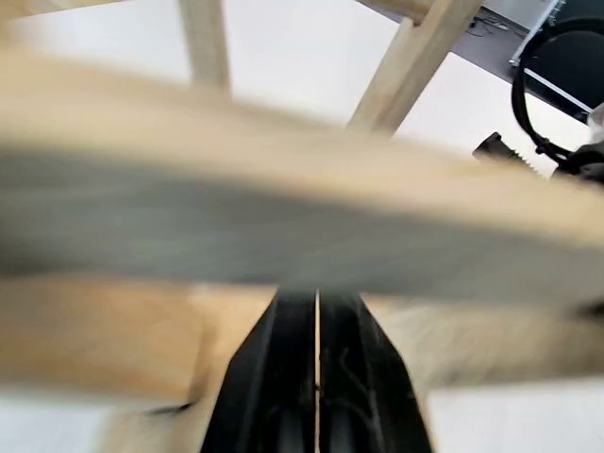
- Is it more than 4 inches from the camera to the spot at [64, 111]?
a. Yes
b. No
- b
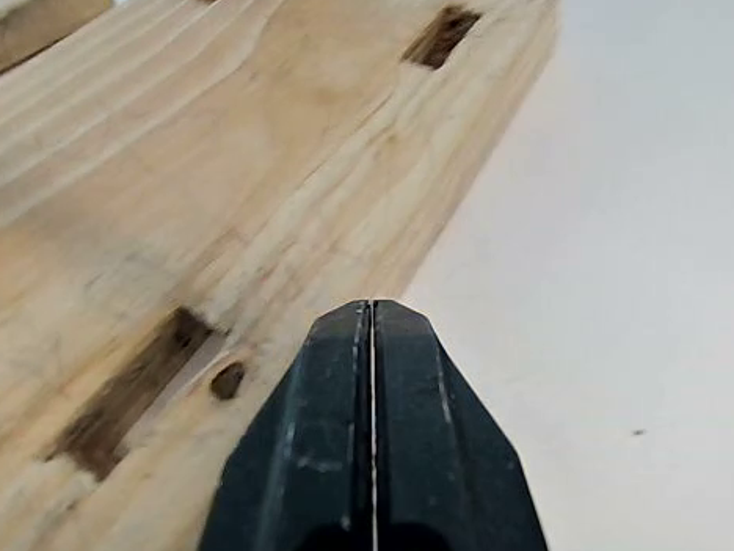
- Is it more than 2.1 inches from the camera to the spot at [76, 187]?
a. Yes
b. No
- a
